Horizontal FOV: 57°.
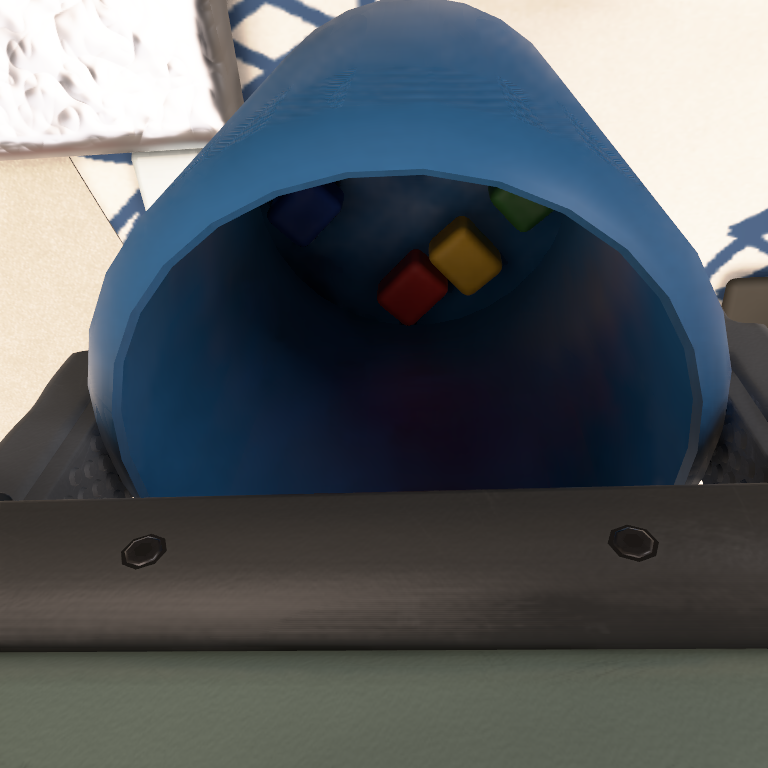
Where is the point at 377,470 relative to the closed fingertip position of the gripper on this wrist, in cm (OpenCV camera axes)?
(-0.8, 3.9, 1.8)

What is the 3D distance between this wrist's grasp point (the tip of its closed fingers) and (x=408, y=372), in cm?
5.8

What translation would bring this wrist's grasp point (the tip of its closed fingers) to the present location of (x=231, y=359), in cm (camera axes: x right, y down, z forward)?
(-4.4, 1.1, 1.3)

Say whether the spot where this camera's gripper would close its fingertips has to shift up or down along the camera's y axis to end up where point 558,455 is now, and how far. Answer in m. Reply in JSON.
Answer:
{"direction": "down", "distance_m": 0.033}

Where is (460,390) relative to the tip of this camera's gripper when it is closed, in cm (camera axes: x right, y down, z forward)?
(1.7, 1.9, 4.4)

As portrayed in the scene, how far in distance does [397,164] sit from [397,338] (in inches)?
5.96

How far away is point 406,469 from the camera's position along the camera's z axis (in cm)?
18.2

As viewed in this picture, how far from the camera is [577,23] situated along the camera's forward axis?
340 millimetres

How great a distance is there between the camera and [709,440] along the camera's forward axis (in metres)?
0.110

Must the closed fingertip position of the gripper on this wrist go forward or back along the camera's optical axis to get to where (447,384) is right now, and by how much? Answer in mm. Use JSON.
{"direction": "forward", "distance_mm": 48}

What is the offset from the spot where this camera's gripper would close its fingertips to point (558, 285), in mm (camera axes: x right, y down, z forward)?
(46, -12, 44)

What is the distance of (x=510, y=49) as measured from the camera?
145mm

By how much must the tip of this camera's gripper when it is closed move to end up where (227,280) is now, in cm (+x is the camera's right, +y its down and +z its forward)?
(-4.7, -1.0, 2.2)

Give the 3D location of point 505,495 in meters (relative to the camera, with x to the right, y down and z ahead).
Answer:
(0.013, 0.012, 0.077)

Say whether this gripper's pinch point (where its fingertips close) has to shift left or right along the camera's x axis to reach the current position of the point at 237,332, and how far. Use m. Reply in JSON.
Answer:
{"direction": "left", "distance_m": 0.044}

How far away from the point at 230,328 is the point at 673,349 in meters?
0.107

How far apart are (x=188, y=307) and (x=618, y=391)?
0.097m

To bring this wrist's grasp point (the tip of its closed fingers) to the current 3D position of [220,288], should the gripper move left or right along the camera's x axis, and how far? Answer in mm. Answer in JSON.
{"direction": "left", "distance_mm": 48}

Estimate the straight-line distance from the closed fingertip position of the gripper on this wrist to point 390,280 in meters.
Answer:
0.062

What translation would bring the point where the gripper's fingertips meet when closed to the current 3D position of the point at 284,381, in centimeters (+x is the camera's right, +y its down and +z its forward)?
(-3.3, 1.6, 2.9)
